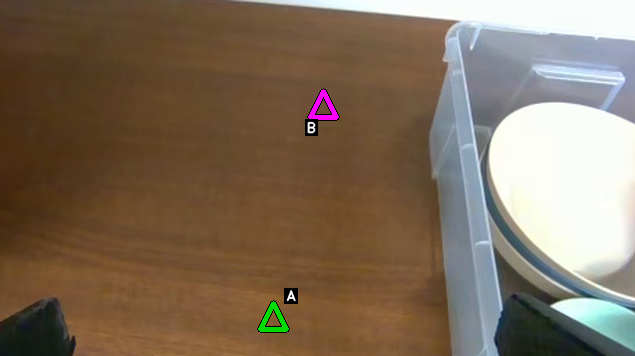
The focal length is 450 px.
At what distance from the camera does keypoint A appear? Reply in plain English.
About 39.7 cm.
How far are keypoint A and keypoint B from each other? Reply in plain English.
Close to 25.9 cm.
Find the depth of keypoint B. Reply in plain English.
54.3 cm from the camera.
